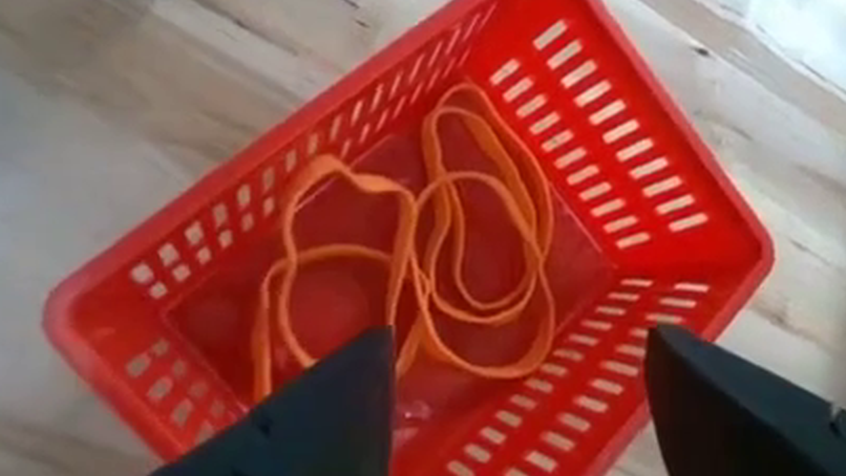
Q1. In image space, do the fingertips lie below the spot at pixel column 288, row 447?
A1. No.

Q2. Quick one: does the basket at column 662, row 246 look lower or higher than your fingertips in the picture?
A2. Higher.

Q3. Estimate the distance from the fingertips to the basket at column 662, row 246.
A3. Approximately 0.124 m.

